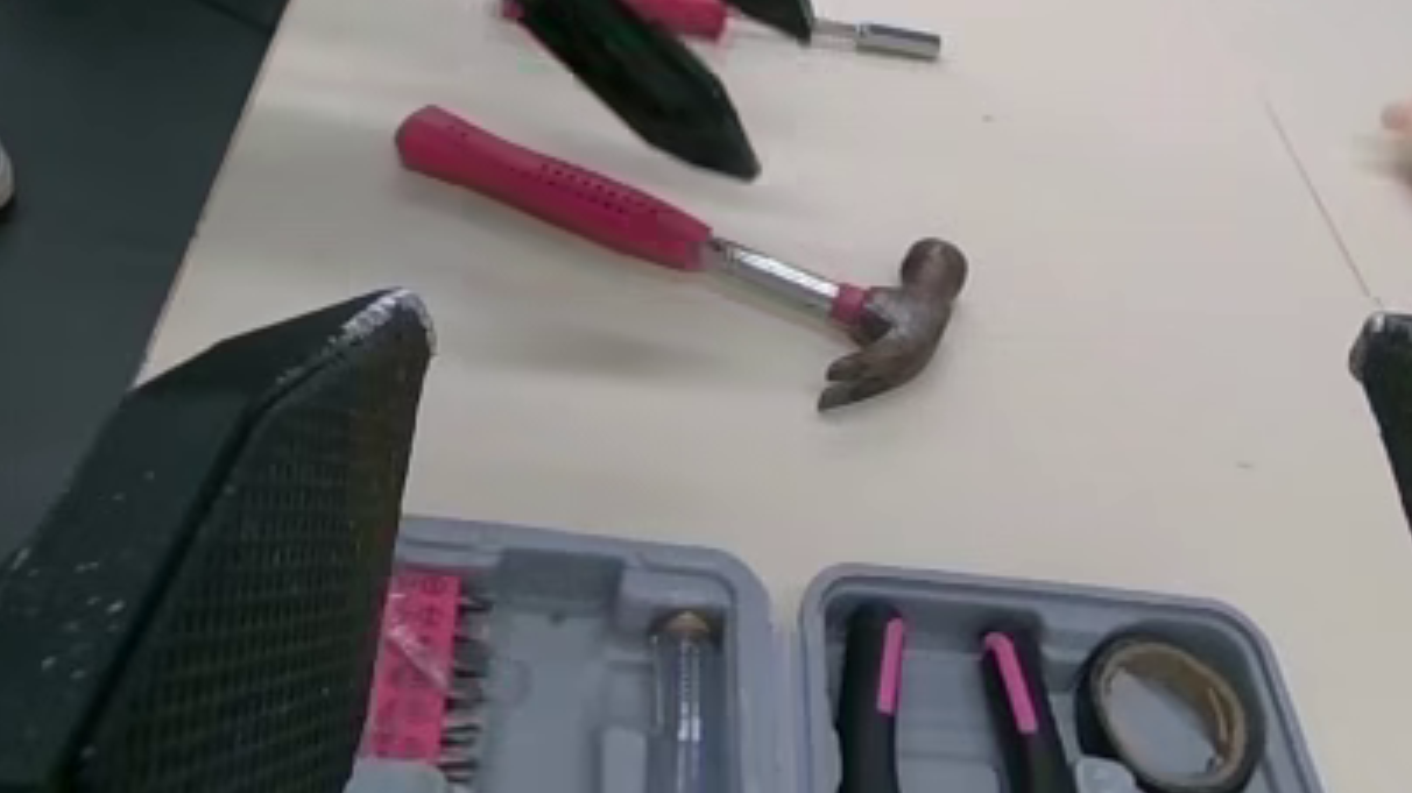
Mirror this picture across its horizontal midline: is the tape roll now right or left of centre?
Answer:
right
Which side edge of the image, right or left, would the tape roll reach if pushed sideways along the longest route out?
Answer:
left
